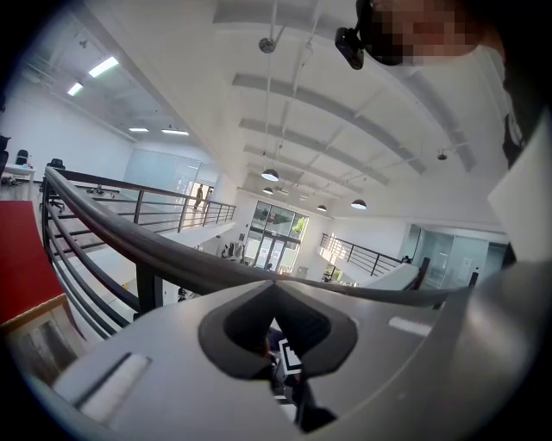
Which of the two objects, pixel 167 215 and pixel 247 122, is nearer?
pixel 167 215

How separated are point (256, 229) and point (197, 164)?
4.491 metres

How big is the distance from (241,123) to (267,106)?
3.682 feet

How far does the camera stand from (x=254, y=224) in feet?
24.416

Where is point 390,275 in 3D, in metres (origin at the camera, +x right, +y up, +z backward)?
(2.542, -1.179, -2.188)

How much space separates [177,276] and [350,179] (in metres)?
5.072

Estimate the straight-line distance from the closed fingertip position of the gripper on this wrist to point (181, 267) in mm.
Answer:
185

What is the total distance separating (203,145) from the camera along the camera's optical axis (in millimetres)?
2286

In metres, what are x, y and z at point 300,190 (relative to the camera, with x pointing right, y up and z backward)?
(1.437, 1.646, -6.841)

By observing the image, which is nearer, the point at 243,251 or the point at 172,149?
the point at 172,149

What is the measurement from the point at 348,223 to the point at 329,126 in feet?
14.468

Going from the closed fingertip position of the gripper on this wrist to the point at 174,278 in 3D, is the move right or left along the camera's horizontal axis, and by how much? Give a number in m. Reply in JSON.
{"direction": "left", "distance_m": 0.183}

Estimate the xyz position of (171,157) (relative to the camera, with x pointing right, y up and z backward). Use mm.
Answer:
(-4071, 2561, -4127)

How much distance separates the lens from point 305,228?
753.4 cm

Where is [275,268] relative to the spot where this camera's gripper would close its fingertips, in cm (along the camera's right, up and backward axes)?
(10.3, -282.1, -762.0)

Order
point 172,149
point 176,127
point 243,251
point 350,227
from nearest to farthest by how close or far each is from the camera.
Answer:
point 176,127, point 172,149, point 350,227, point 243,251

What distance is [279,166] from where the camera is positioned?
5382 mm

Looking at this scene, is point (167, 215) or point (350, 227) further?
point (350, 227)

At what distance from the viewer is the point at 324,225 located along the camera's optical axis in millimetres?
7400

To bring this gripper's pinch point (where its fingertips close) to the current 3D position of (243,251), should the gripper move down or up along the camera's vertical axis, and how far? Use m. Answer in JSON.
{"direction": "down", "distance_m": 1.695}

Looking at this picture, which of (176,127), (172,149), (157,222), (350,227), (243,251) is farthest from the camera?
(243,251)

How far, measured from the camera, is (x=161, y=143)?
391.7cm

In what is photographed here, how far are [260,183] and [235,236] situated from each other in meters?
3.228

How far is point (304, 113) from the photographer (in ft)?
8.046

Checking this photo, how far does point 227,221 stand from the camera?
6.086m

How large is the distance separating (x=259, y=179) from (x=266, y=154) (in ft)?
7.669

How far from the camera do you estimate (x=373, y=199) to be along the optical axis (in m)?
4.202
